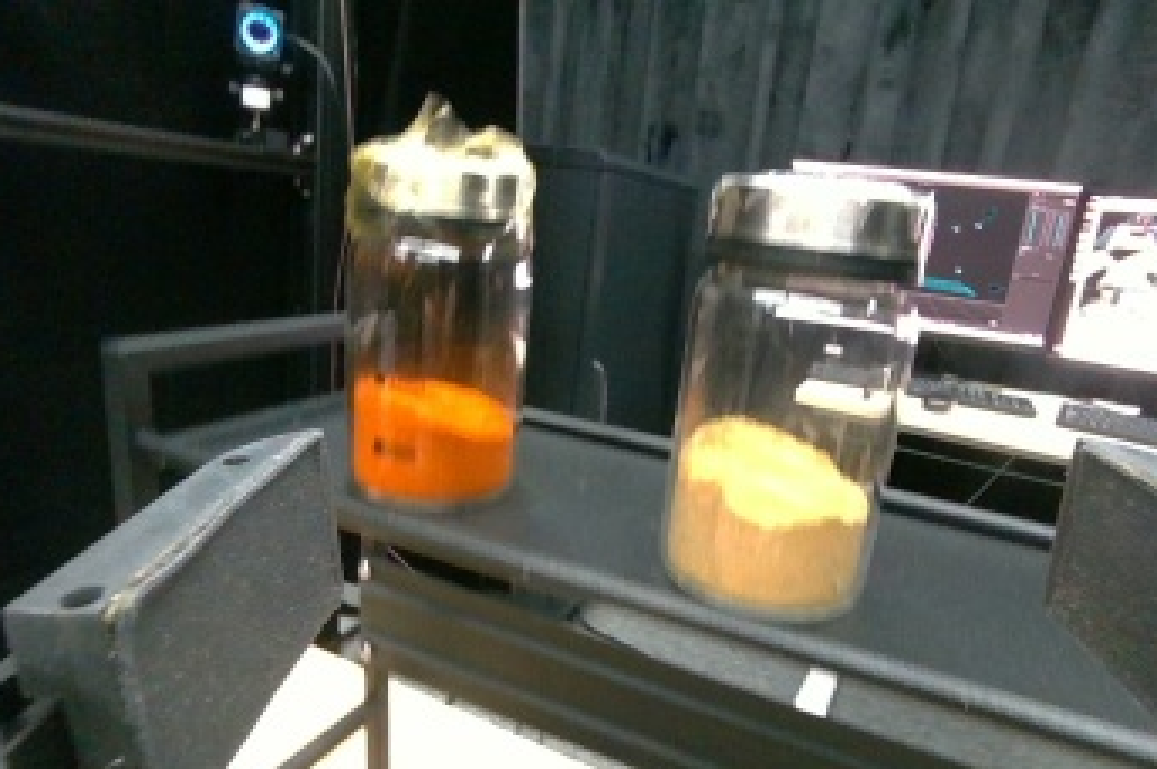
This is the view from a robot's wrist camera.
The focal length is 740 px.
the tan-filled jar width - 5 cm
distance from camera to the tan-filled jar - 17 cm
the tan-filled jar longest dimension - 10 cm
